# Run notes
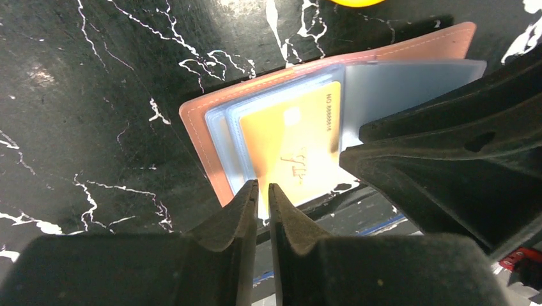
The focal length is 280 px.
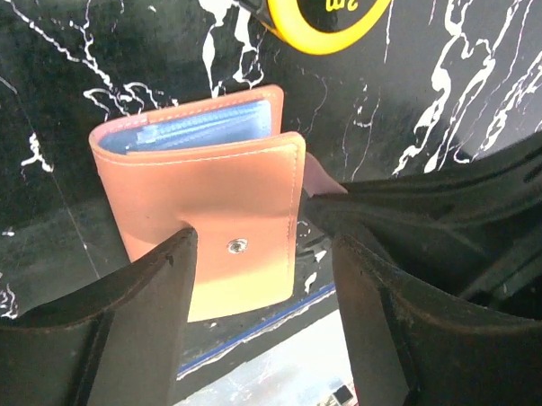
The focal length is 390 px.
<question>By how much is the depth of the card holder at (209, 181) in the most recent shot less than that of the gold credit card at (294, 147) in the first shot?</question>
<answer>2.4 centimeters</answer>
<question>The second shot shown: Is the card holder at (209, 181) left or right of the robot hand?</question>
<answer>left</answer>
